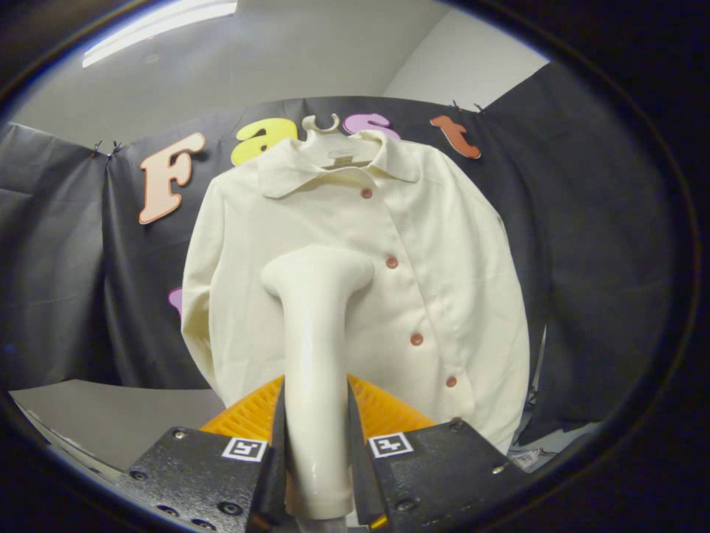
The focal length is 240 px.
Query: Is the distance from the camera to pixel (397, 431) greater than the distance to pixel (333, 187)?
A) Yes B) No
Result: B
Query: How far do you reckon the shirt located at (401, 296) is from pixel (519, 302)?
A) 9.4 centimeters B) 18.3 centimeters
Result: B
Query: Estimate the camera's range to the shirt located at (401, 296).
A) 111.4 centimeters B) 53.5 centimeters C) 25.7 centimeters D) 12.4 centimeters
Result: C
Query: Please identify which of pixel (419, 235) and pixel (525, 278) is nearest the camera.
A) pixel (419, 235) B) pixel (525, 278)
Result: A
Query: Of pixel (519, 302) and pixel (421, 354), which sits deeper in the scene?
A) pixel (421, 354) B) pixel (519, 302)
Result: B
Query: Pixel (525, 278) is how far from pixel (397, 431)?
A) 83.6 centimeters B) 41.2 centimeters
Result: A
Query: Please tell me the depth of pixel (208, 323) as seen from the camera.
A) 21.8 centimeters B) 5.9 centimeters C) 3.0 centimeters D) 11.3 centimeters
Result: A
